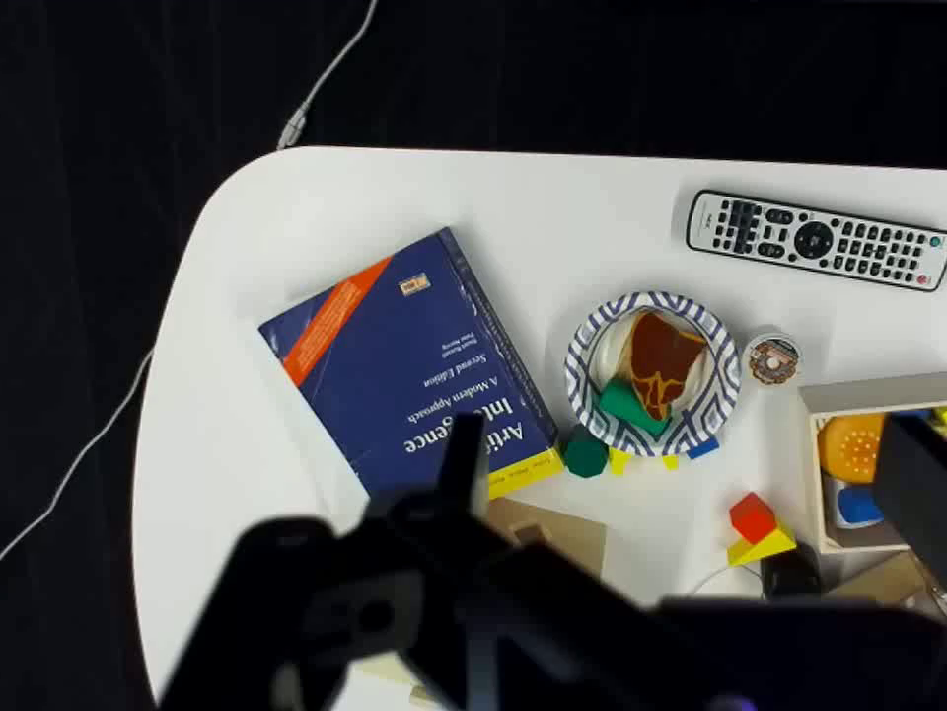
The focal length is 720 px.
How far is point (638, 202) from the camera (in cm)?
62.0
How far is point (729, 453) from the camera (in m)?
0.676
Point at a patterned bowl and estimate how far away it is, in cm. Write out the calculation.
Location: (705, 403)
Opposite edges: (565, 373), (740, 373)
Apparent size = 740 - 565 = 175 px
True size ~ 14.9 cm
Distance from the camera = focal length * true size / apparent size = 720 * 14.9 / 175 = 61.3 cm
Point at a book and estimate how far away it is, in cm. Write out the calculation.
Location: (394, 349)
Opposite edges: (333, 438), (511, 343)
Apparent size = sqrt((511 - 333)**2 + (438 - 343)**2) = 202 px
True size ~ 18.6 cm
Distance from the camera = focal length * true size / apparent size = 720 * 18.6 / 202 = 66.3 cm
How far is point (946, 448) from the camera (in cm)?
13.7
